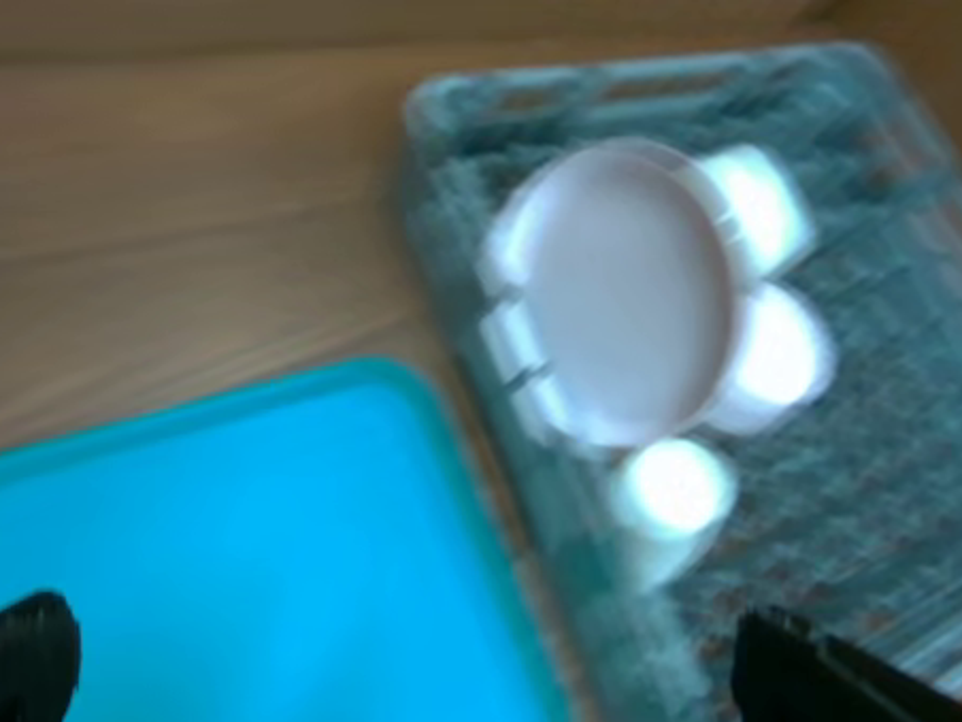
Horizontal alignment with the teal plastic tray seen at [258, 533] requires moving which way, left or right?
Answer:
left
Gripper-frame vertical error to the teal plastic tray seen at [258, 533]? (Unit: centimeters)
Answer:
down by 20.0 cm
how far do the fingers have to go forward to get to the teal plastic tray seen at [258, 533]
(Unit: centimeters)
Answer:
about 27.5 cm
